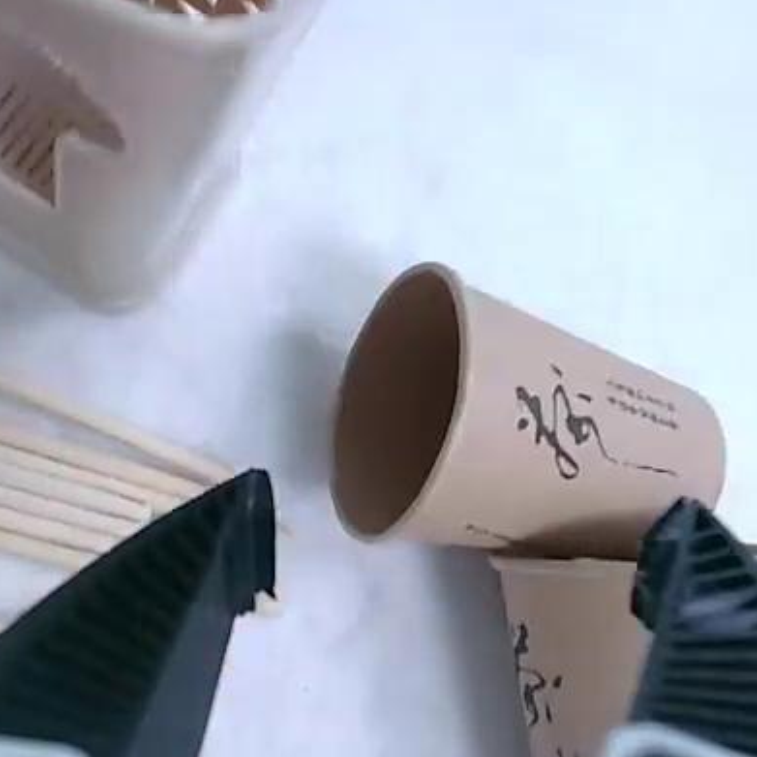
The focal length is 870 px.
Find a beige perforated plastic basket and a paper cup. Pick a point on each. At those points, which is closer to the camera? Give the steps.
Beige perforated plastic basket: pixel (49, 82), depth ≈ 26.9 cm
Paper cup: pixel (492, 430), depth ≈ 19.0 cm
Comparison: 19.0 < 26.9
Answer: paper cup
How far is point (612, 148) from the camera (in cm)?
31.6
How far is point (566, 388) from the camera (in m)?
0.203
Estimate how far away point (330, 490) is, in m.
0.252
